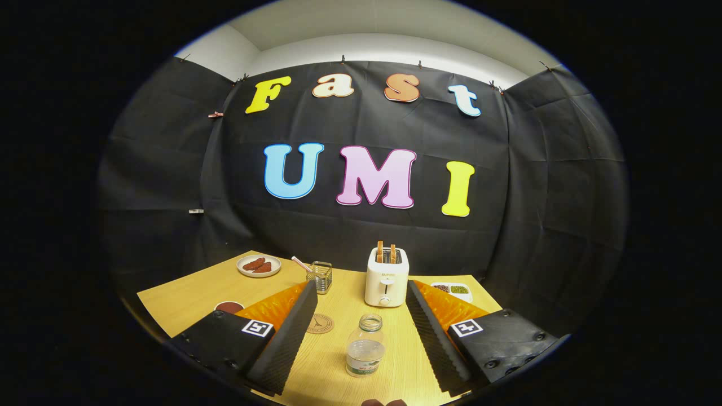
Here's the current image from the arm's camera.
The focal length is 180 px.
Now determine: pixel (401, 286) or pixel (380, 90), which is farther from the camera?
pixel (380, 90)
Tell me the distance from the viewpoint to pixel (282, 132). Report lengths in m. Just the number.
0.80
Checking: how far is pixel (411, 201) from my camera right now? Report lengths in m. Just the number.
0.79
